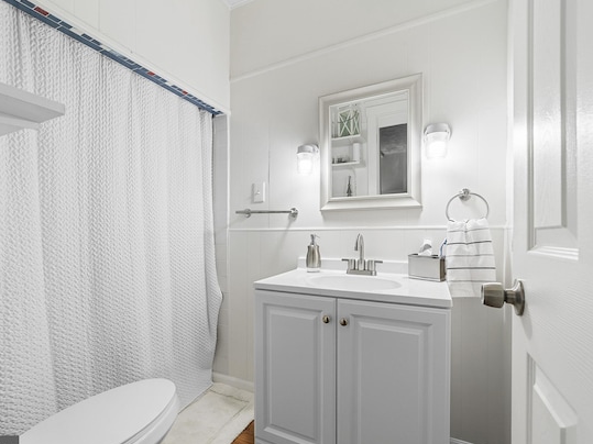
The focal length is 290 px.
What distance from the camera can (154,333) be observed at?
1552 millimetres

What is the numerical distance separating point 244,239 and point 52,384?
115 centimetres

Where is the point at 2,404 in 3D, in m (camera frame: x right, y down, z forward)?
(-0.98, 0.61, 0.96)

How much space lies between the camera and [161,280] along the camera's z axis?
62.6 inches

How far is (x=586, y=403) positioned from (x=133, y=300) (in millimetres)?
1594

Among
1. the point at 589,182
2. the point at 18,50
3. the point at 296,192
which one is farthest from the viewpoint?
the point at 296,192

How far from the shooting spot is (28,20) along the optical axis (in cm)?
110

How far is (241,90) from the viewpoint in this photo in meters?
2.00

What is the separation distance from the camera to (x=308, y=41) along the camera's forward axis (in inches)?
70.4

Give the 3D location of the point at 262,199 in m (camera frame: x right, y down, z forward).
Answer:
(-0.22, -0.14, 1.89)

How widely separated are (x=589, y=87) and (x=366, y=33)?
163 cm

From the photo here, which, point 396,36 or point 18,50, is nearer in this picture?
point 18,50

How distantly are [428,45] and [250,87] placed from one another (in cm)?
109

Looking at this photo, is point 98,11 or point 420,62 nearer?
point 98,11

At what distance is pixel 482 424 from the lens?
4.33ft

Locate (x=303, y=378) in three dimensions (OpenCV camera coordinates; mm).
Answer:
(27, 644, 1194)

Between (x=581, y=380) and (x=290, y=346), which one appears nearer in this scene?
(x=581, y=380)

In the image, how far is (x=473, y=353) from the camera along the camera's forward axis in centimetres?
134

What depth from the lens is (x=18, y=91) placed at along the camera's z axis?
63 cm

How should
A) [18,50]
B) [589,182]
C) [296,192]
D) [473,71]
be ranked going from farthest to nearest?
[296,192] > [473,71] > [18,50] > [589,182]

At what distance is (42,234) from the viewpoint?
1122mm

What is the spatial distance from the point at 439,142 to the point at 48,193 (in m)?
1.68

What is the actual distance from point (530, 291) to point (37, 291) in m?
1.45
